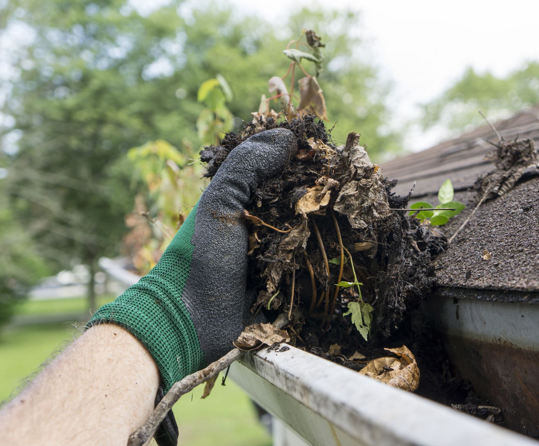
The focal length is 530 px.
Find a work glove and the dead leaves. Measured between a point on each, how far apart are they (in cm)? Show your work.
Work glove: pixel (203, 269), depth ≈ 32.9 cm
Dead leaves: pixel (362, 188), depth ≈ 32.2 cm
Difference across the image ≈ 10.9 cm
Depth difference = 32.9 - 32.2 = 0.7 cm
Total distance = √(difference across the image² + depth difference²) = √(10.9² + 0.7²) = 10.9 cm
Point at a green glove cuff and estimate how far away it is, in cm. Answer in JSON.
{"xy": [161, 310], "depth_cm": 31.6}
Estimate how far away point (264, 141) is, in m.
0.348
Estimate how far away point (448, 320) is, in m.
0.313
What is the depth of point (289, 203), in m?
0.339
